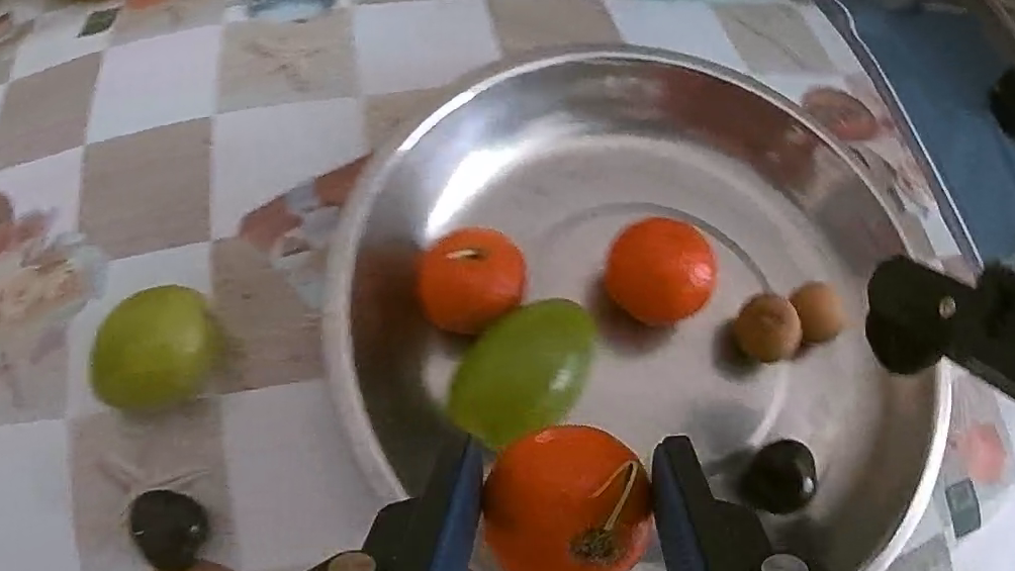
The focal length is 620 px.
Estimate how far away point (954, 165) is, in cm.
31.4
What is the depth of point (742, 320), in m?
0.221
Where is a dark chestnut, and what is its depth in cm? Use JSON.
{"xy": [171, 527], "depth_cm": 15.2}
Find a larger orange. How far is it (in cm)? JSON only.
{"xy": [565, 511], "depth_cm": 10.7}
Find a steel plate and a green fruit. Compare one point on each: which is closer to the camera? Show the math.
Steel plate: pixel (752, 143), depth ≈ 26.1 cm
Green fruit: pixel (522, 375), depth ≈ 18.1 cm
Comparison: 18.1 < 26.1
Closer: green fruit
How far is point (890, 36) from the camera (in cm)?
35.8
